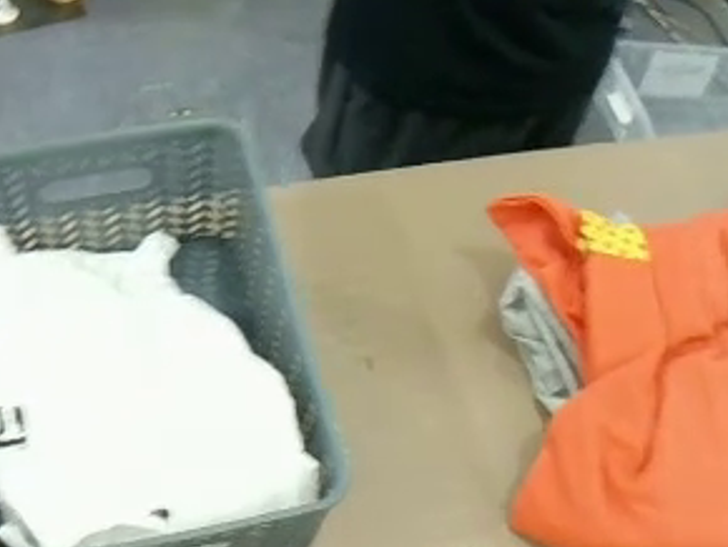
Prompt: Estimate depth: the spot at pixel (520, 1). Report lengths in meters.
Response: 0.88 meters

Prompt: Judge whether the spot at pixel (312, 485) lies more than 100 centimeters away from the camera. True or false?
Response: false

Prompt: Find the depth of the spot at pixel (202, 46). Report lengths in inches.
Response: 87 inches

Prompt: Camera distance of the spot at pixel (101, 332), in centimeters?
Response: 55 centimeters

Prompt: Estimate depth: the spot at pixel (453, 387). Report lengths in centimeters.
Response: 68 centimeters

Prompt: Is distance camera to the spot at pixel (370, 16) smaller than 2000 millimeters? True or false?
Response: true

